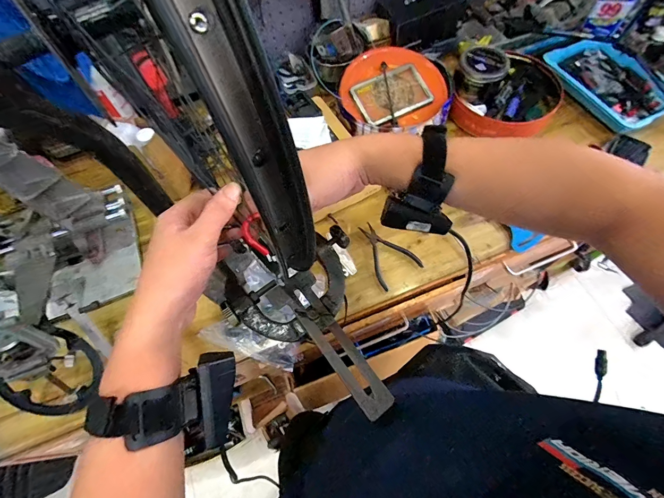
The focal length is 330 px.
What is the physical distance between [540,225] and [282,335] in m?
0.258

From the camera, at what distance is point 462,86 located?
896mm

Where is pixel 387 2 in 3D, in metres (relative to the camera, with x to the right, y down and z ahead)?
(0.154, -0.683, 0.922)

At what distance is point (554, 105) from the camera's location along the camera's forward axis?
913 millimetres

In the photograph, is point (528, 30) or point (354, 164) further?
point (528, 30)

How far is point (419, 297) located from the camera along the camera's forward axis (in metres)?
0.725

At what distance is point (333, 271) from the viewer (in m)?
0.348

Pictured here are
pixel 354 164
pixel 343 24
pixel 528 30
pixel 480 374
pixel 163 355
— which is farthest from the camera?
pixel 528 30

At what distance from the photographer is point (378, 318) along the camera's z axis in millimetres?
727

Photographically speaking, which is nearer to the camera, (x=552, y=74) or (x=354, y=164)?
(x=354, y=164)

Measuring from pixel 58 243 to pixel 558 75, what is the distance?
130.5cm

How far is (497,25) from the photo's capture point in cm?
100.7

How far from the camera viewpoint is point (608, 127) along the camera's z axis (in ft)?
2.877

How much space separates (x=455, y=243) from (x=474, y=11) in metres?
0.721

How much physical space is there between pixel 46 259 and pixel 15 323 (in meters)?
0.218

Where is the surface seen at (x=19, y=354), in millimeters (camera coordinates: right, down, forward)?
(-518, 175, 553)

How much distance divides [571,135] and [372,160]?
875mm

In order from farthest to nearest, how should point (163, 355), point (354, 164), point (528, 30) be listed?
point (528, 30), point (354, 164), point (163, 355)

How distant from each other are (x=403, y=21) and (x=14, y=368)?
117.3 centimetres

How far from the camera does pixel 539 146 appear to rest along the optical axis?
0.283 metres

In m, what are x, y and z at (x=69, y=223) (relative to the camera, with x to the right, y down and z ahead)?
(-0.528, -0.051, 0.671)

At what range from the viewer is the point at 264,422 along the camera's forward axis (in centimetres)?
123.2

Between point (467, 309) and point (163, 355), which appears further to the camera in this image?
point (467, 309)
